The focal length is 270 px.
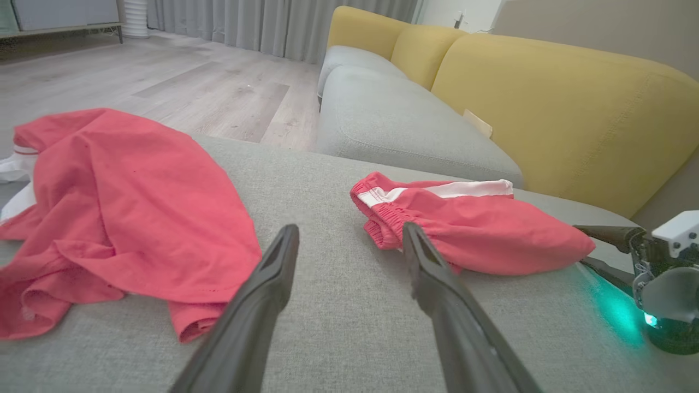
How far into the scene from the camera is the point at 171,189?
8.84 inches

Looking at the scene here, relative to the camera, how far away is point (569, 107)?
2.234ft

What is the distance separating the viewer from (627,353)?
229mm

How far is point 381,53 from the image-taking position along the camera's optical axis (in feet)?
8.313

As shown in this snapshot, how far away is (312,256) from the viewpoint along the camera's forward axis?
23.6cm

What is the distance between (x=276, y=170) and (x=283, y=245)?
274 mm

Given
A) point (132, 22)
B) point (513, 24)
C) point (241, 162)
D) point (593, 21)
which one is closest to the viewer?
point (241, 162)

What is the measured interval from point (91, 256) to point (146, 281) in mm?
45

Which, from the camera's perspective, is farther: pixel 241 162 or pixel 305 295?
pixel 241 162

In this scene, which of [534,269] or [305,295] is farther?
[534,269]

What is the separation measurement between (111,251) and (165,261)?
0.149ft

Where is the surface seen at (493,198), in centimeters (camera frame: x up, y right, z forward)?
(1.3, 18.6, 34.2)

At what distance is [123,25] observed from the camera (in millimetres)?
2213

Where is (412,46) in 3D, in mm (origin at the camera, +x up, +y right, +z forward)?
(1214, 465, 1963)

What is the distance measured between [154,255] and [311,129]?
1.414 m

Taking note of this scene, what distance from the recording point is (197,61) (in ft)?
7.164

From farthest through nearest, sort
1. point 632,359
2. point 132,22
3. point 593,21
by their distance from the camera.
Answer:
point 132,22 → point 593,21 → point 632,359

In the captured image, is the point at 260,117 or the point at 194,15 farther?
the point at 194,15

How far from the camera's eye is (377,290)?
22.4 centimetres

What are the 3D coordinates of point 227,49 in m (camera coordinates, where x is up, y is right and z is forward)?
(1.745, -1.334, 2.870)

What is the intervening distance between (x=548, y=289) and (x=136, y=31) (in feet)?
11.616

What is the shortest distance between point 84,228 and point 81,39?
118.58 inches

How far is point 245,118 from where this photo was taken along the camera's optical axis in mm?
1422
